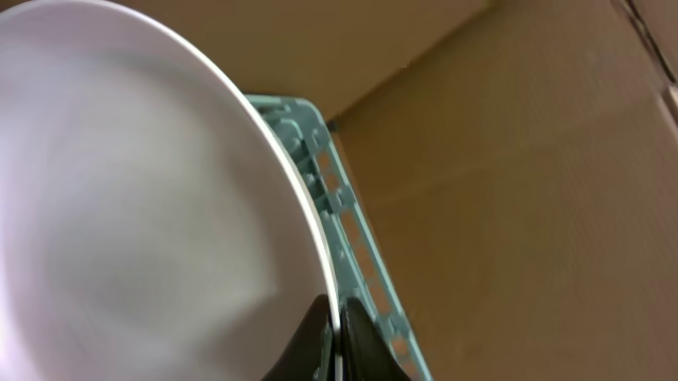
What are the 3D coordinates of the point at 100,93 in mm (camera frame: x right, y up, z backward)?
(-88, 35, -127)

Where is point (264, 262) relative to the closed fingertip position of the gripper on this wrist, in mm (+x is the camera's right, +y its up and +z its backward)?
(-25, 9, -25)

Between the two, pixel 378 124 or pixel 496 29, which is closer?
pixel 496 29

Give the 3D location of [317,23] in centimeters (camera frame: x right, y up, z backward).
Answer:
(-2.1, 18.4, -38.1)

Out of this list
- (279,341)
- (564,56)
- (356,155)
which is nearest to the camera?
(279,341)

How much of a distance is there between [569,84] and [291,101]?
356 mm

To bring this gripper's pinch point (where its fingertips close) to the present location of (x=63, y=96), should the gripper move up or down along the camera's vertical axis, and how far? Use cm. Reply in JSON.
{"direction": "up", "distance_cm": 7.0}

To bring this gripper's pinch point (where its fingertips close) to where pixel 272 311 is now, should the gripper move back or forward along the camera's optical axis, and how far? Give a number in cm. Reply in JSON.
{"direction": "forward", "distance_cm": 2.4}

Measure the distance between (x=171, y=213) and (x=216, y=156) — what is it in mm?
31

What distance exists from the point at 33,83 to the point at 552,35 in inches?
20.52

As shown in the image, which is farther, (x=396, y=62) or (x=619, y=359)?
(x=396, y=62)

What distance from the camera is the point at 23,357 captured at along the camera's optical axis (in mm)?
140

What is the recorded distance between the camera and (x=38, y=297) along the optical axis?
14.2 centimetres

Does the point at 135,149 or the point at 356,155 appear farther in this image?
the point at 356,155

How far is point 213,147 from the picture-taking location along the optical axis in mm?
119

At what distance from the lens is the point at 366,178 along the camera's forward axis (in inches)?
26.08

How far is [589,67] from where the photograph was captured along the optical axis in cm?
40.8

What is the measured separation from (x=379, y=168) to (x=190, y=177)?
0.534m

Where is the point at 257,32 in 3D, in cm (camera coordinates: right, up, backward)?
(-8.2, 16.5, -36.0)

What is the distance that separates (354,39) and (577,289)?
423mm

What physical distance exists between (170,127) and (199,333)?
79 mm

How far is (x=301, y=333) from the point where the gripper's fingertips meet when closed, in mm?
26

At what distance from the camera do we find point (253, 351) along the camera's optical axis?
0.123 m

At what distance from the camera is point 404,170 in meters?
0.608

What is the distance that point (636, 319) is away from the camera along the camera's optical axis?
1.267ft

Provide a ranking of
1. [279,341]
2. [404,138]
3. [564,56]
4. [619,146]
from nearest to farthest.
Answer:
[279,341] → [619,146] → [564,56] → [404,138]

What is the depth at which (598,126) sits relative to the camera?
15.94 inches
